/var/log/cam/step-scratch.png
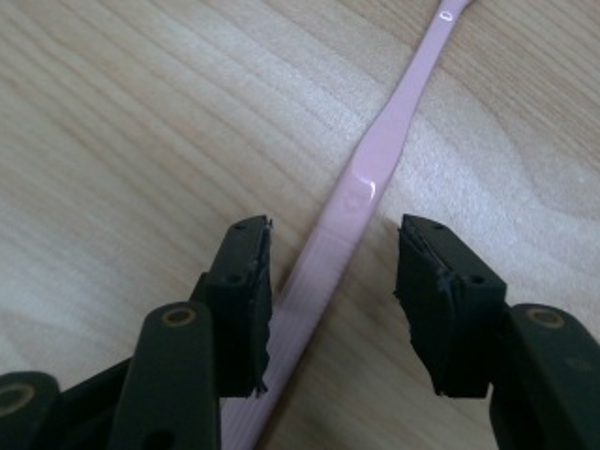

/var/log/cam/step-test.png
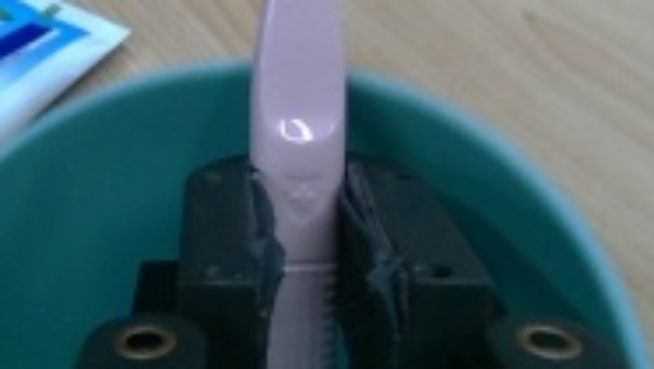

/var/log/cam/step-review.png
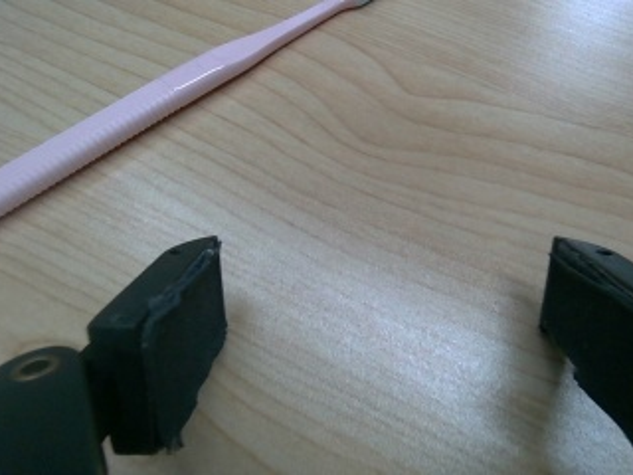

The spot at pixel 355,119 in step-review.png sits 13.5 cm from the camera.
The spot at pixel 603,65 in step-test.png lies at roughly 23.7 cm from the camera.
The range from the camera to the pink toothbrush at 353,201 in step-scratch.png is 11.6 cm.
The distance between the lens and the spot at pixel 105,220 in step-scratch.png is 12.0 cm.
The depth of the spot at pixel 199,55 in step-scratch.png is 11.8 cm.
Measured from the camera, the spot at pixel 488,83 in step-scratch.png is 11.4 cm away.
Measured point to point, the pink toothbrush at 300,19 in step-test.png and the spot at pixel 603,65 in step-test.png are 15.5 cm apart.
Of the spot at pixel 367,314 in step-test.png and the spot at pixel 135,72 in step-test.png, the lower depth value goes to the spot at pixel 367,314 in step-test.png.
